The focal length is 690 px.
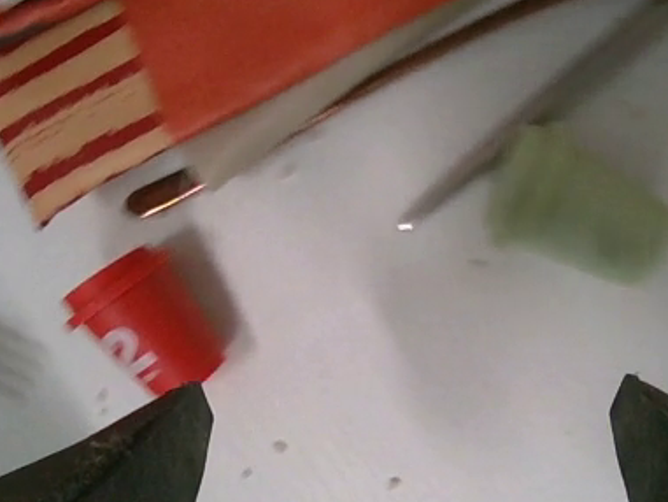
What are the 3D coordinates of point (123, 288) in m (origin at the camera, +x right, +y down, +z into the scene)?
(-0.060, 0.011, 0.199)

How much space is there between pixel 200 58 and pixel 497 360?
0.121m

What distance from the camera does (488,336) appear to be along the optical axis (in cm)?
20.3

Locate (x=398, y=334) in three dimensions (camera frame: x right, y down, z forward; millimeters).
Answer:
(20, 26, 210)

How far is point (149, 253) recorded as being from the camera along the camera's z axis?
20.6cm

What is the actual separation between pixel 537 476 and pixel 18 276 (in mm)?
185

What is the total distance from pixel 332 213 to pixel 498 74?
0.207 feet

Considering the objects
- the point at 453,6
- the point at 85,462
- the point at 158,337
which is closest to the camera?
the point at 85,462

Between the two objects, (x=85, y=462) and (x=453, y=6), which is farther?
(x=453, y=6)

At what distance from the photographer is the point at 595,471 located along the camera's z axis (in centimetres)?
19.8

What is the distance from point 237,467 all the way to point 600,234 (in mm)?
138

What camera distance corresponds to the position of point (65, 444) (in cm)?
24.2

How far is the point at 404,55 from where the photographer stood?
0.195 m

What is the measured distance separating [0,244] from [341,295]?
0.397 ft

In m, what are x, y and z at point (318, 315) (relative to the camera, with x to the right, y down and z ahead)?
(-0.005, 0.020, 0.216)

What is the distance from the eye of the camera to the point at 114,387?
0.773 ft

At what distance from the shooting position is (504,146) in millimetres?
196

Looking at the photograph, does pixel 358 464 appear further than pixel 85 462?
Yes

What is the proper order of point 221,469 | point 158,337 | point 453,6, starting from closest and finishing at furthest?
point 453,6, point 158,337, point 221,469

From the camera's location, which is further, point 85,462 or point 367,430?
point 367,430

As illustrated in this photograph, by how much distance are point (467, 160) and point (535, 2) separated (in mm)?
46

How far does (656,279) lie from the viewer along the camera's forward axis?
0.190m

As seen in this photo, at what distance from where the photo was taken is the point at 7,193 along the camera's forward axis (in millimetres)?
239
